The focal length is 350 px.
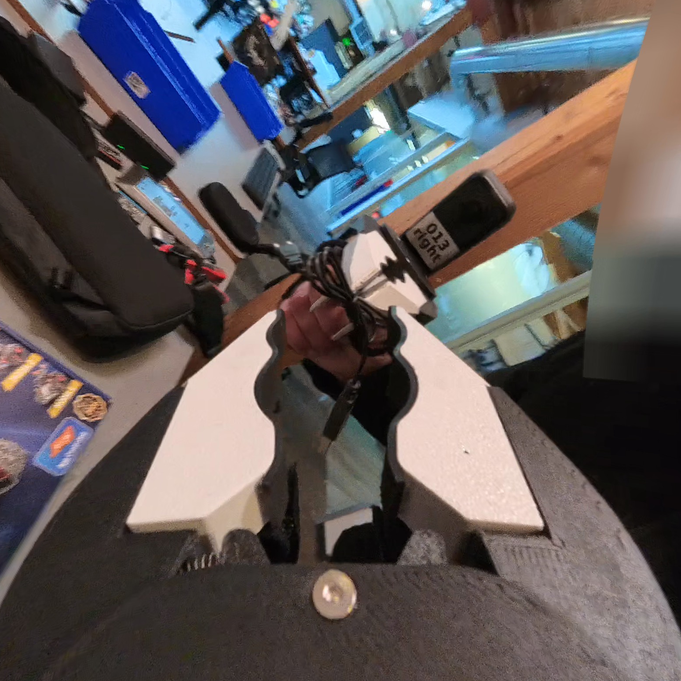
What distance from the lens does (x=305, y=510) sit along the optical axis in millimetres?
1962

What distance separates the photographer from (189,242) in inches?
29.46

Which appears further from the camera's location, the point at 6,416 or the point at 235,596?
the point at 6,416

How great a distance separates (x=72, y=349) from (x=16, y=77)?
430 millimetres

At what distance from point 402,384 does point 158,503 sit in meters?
0.070

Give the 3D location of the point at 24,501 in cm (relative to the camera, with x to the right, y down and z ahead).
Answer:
(-25.9, 13.3, 28.5)

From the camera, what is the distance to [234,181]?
115.2 centimetres

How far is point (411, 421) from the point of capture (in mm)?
81

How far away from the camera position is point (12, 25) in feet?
1.873

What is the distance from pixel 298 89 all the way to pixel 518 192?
3.527m

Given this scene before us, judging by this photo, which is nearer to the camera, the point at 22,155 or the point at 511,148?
the point at 22,155

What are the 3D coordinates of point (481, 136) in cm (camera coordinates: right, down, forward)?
(188.8, -271.5, 484.3)

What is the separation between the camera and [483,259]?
0.848 metres

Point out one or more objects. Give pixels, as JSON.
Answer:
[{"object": "cable", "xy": [332, 283]}]

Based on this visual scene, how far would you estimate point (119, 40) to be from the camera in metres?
0.745

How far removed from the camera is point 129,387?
48.5cm

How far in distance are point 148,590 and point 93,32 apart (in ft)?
3.512

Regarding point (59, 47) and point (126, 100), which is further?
point (126, 100)
